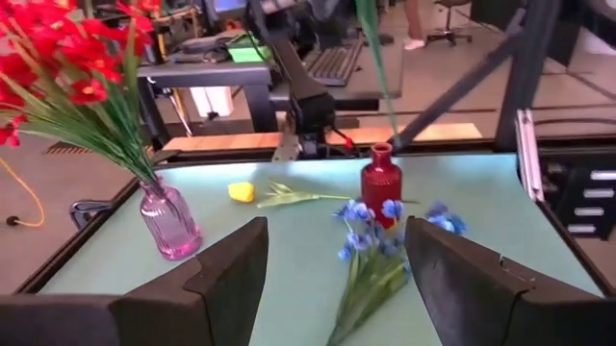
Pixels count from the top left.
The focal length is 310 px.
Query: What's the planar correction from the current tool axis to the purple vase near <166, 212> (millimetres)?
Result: left by 212 and down by 140
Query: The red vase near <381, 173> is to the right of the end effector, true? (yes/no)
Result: yes
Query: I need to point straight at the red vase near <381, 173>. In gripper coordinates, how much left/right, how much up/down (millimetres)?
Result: right by 88 and down by 90
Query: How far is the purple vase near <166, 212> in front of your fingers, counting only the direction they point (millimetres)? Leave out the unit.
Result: 291
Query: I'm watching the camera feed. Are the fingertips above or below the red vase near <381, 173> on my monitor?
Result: below
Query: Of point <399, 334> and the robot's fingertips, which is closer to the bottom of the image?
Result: point <399, 334>
